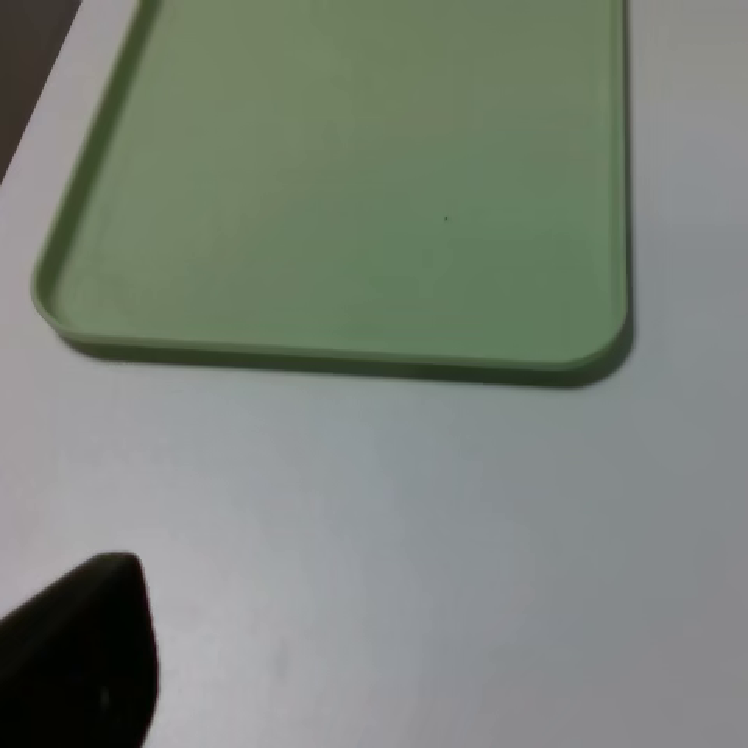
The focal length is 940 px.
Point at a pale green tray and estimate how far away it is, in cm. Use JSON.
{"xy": [352, 186], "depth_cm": 44.3}
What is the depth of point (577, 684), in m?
0.330
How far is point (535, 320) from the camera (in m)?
0.406
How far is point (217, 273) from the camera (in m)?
0.419
